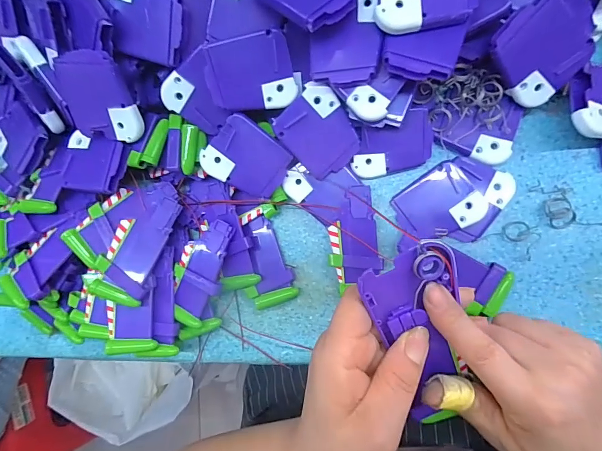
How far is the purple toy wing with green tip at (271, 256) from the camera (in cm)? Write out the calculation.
Endpoints: (244, 225), (279, 304)
Actual size ≈ 7.3 cm
Size in pixels = √((279 - 244)² + (304 - 225)²) = 86 px
Focal length ≈ 350 px
Depth = focal length · actual size / size in pixels = 350 · 7.3 / 86 = 29.7 cm
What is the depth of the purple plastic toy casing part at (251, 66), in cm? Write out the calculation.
Endpoints: (204, 70), (293, 70)
Actual size ≈ 6.3 cm
Size in pixels = 293 - 204 = 89 px
Depth = focal length · actual size / size in pixels = 350 · 6.3 / 89 = 24.8 cm
